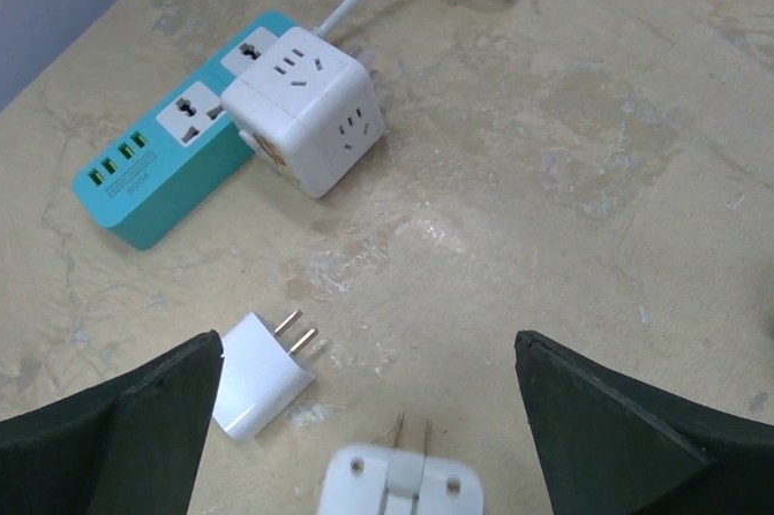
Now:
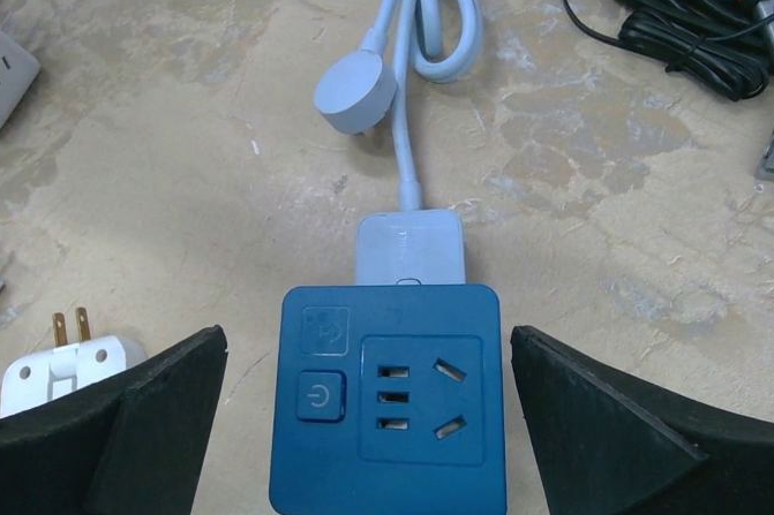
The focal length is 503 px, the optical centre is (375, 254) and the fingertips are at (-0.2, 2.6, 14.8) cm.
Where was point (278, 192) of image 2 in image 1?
[671, 383]
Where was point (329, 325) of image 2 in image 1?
out of view
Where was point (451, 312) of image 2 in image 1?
out of view
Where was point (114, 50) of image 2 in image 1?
[470, 137]
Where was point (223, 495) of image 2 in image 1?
out of view
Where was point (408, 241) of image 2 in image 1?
out of view
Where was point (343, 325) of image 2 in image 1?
out of view
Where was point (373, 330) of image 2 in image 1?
out of view
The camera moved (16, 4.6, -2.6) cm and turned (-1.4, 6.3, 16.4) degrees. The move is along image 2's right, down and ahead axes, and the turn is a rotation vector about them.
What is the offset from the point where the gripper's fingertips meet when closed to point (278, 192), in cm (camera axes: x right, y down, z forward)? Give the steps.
Same point in image 1: (671, 383)
Lens distortion: small
Corrected for the turn = (671, 383) rotated by (1.4, -6.3, -16.4) degrees = (621, 287)
Shift in x = 621 − 278 = 343 px
Pixels from centre = 621 − 375 = 246 px
Depth = (focal length × move right − pixels from centre × move ahead) ÷ shift = (503 × 16 − 246 × (-2.6)) ÷ 343 = (8048 − (-639.6)) ÷ 343 = 8687.6 ÷ 343 = 25.3 cm
Right of the camera = (x − centre x) × depth ÷ focal length = (278 − 375) × 25.3 ÷ 503 = -4.9 cm
Down from the camera = (y − centre y) × depth ÷ focal length = (192 − 254) × 25.3 ÷ 503 = -3.1 cm
Offset = (right, down, depth) − fingertips = (-4.9, -3.1, 25.3) − (-0.2, 2.6, 14.8) = (-4.7, -5.7, 10.5) cm
Between the fingers? no
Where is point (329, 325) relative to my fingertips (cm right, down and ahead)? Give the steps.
Same point in image 1: out of view, so can't triangulate
Estimated depth ≈ 13.4 cm
Right of the camera = (x − centre x) × depth ÷ focal length = (329 − 375) × 13.4 ÷ 503 = -1.2 cm
Down from the camera = (y − centre y) × depth ÷ focal length = (325 − 254) × 13.4 ÷ 503 = 1.9 cm
Offset = (right, down, depth) − fingertips = (-1.2, 1.9, 13.4) − (-0.2, 2.6, 14.8) = (-1.0, -0.7, -1.4) cm
Between the fingers? maybe
